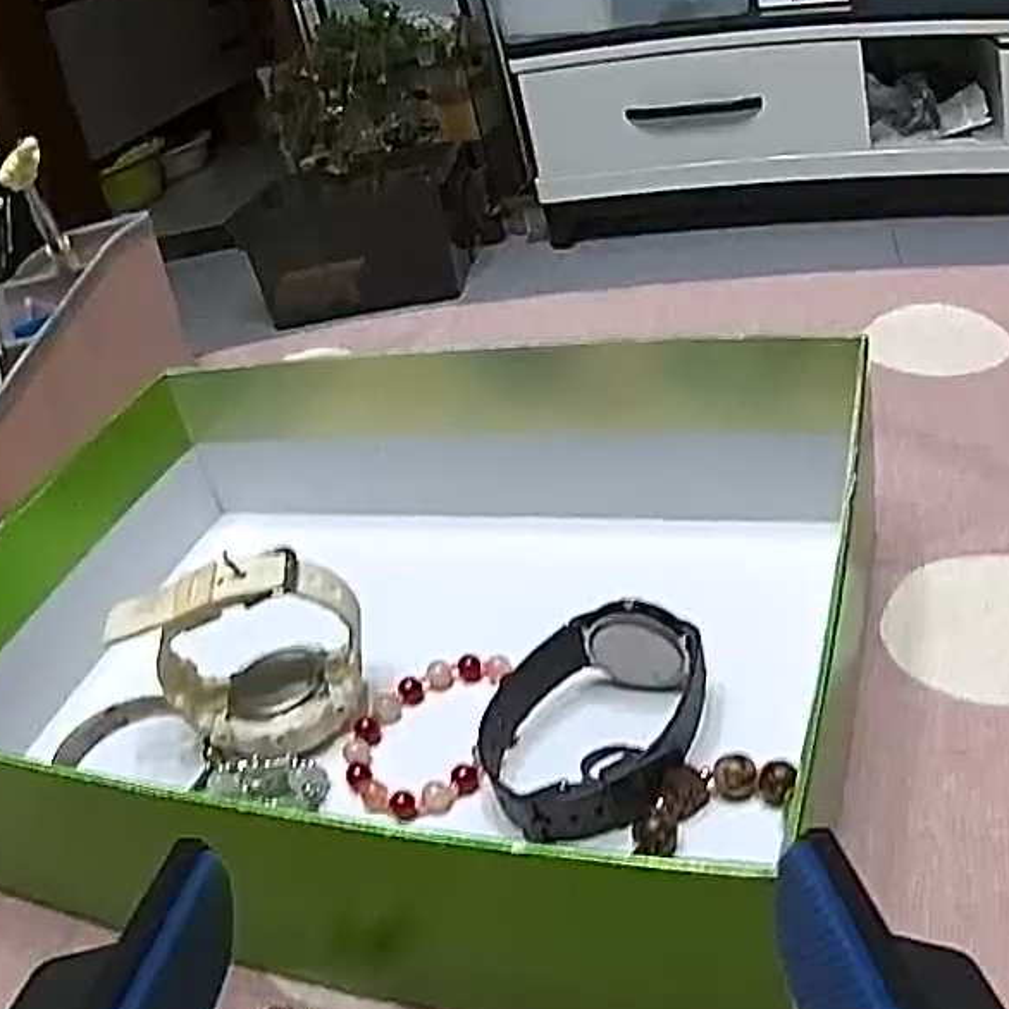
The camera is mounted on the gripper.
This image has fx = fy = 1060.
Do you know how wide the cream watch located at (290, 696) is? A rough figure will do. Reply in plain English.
Approximately 7cm.
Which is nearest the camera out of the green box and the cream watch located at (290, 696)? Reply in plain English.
The cream watch is the nearer one.
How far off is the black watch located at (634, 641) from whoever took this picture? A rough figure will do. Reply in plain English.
30cm.
